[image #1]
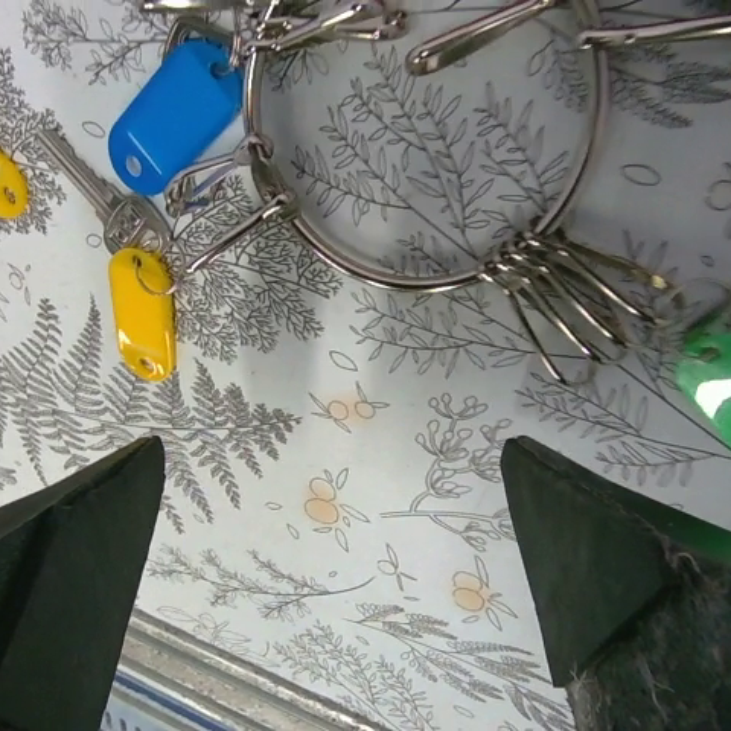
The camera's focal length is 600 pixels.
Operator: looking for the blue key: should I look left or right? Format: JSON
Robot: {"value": "left"}
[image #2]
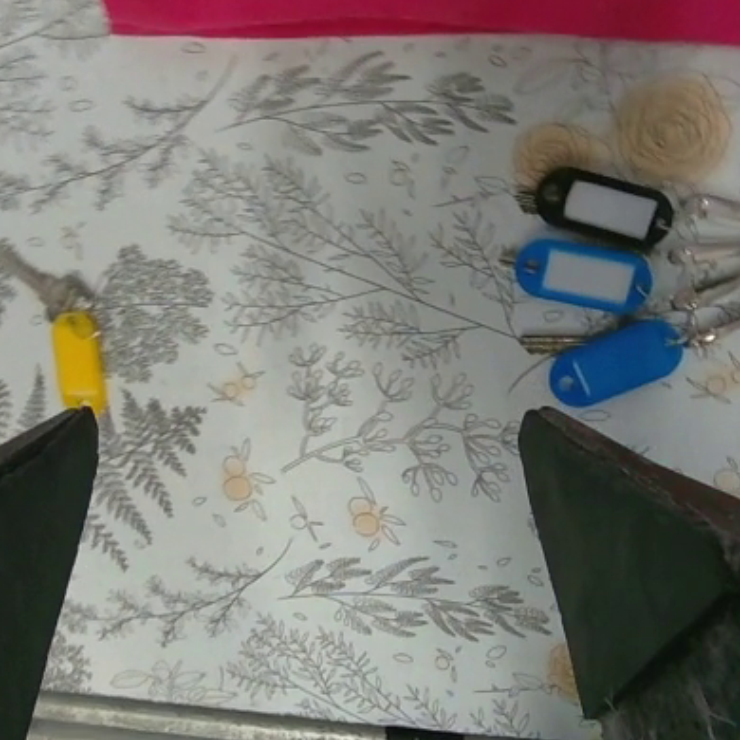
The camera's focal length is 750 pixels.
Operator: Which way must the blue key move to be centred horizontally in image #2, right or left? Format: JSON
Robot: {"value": "left"}
